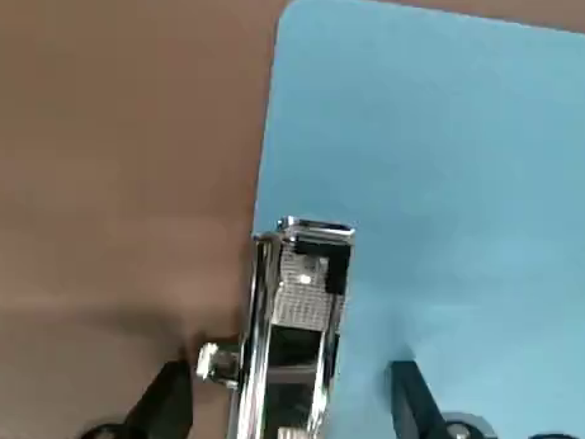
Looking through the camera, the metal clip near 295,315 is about 5.5 in away.
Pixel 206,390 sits 6.1 in from the camera.
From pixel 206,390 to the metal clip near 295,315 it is 1.6 in.
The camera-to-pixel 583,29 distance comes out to 5.0 in.
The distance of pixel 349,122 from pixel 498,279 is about 2.5 in.
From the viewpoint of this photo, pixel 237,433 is 5.8 in away.
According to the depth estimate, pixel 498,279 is 5.6 in from the camera.
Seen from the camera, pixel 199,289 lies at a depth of 5.8 in.
